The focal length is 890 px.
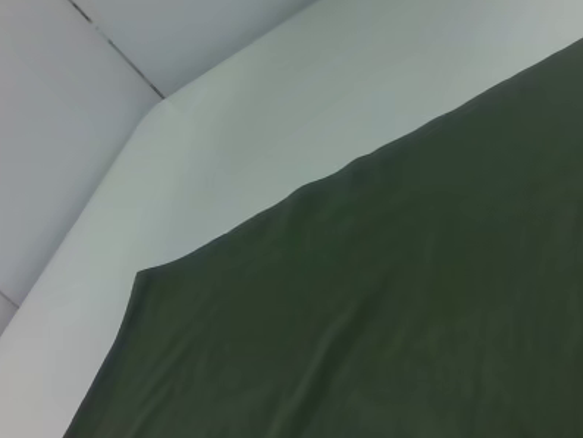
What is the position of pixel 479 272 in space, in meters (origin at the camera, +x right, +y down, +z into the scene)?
(0.097, 0.028, 0.463)

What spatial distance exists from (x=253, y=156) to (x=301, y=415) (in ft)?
1.253

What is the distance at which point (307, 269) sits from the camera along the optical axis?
0.594 meters

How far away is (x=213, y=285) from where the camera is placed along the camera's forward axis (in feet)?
2.230

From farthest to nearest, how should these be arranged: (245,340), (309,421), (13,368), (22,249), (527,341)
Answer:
(22,249) > (13,368) > (245,340) > (309,421) > (527,341)

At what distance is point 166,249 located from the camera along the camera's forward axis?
0.808 m

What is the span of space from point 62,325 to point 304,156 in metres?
0.304

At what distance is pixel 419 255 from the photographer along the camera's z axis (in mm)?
514

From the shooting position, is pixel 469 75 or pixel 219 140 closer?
pixel 469 75

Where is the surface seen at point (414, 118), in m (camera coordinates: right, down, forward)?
(0.090, -0.073, 0.647)

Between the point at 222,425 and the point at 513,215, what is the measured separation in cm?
21.0

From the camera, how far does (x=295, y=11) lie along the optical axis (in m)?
1.060

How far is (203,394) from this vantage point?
573mm

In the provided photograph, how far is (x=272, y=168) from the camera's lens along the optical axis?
2.524 ft

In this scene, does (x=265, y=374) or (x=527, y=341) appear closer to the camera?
(x=527, y=341)

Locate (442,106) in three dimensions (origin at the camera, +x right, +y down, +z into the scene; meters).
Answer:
(0.107, -0.080, 0.631)

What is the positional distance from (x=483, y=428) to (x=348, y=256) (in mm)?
201

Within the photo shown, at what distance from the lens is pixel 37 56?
3.668 ft

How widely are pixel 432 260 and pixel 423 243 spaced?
0.022 metres

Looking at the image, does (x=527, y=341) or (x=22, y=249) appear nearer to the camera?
(x=527, y=341)

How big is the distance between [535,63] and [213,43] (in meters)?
0.629

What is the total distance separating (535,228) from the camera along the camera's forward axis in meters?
0.458

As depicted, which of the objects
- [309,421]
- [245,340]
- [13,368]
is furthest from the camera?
[13,368]
